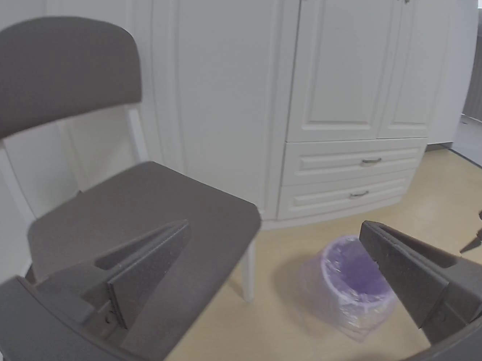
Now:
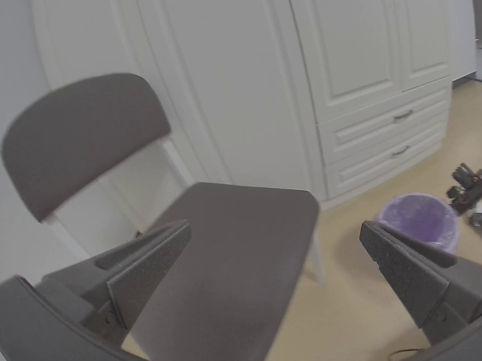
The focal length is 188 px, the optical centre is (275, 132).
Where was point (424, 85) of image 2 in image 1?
[400, 138]
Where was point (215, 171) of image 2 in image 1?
[171, 156]
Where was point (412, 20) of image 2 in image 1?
[408, 75]
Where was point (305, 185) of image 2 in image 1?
[256, 198]
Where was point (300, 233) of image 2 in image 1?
[233, 243]
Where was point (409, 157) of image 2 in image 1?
[365, 202]
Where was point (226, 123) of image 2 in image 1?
[198, 112]
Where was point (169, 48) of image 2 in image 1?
[170, 19]
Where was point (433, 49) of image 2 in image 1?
[419, 108]
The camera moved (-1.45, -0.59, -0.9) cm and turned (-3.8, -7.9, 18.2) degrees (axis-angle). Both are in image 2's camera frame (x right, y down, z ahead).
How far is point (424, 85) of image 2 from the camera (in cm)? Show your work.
Match in image 1: (400, 138)
Lens distortion: too large to triangulate
Estimated depth ≈ 67.7 cm
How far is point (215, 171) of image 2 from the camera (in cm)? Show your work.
Match in image 1: (171, 156)
Lens distortion: too large to triangulate
Estimated depth ≈ 60.0 cm
